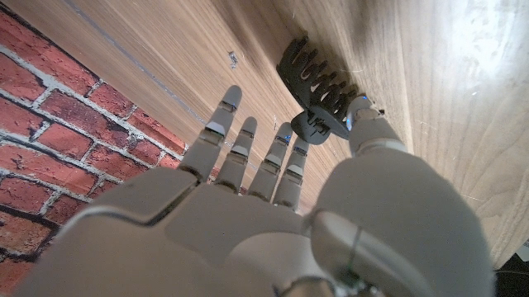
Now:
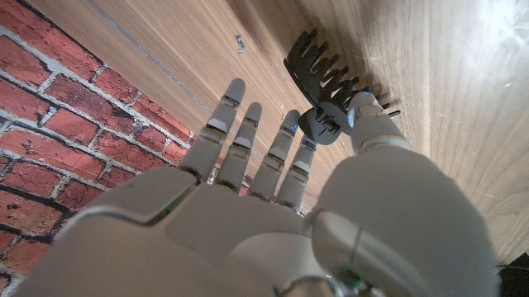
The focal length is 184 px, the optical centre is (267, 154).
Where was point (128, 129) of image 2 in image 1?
[122, 143]
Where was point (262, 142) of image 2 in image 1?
[256, 153]
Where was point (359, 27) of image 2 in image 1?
[340, 43]
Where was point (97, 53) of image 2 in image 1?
[94, 69]
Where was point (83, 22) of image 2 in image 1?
[82, 40]
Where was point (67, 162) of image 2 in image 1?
[58, 177]
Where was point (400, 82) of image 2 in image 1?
[381, 92]
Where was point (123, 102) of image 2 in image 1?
[118, 116]
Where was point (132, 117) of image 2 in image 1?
[127, 131]
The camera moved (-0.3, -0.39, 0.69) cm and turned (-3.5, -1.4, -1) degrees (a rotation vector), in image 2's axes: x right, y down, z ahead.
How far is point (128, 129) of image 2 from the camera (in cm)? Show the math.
Same point in image 1: (122, 143)
Lens distortion: small
Without the rotation = (122, 143) rotated by (3.5, 1.4, 1) degrees = (129, 130)
Disparity in x = 129 − 128 = 1 px, too small to triangulate
Depth by eye ≈ 54.1 cm
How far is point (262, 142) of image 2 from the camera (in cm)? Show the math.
Same point in image 1: (256, 153)
Lens distortion: small
Without the rotation = (256, 153) rotated by (3.5, 1.4, 1) degrees = (261, 142)
Disparity in x = 261 − 262 = -1 px, too small to triangulate
Depth by eye ≈ 40.3 cm
